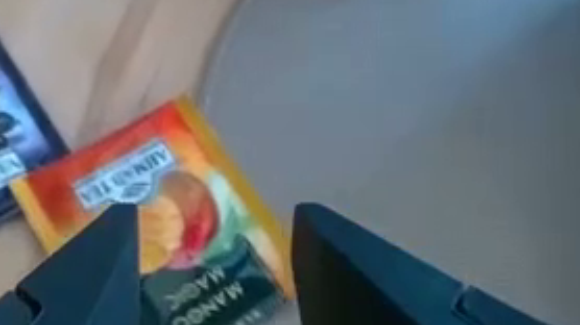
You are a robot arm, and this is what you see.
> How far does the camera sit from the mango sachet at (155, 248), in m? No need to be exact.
0.20 metres
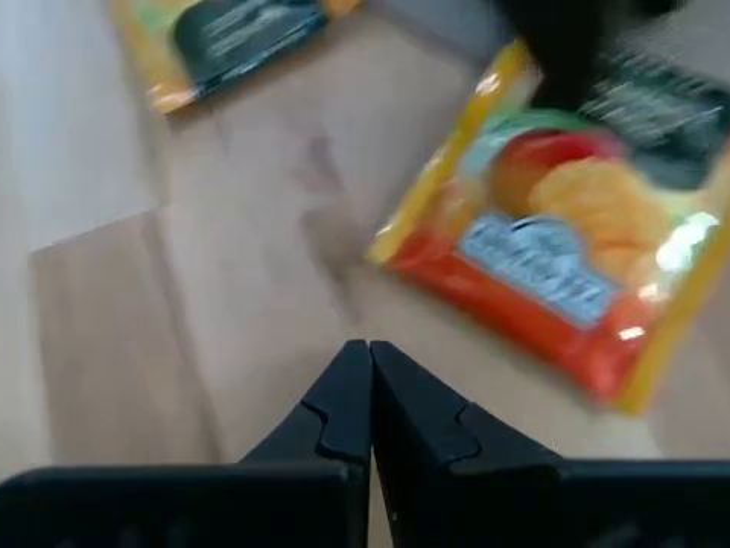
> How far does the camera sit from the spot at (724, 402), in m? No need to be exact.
0.10 metres
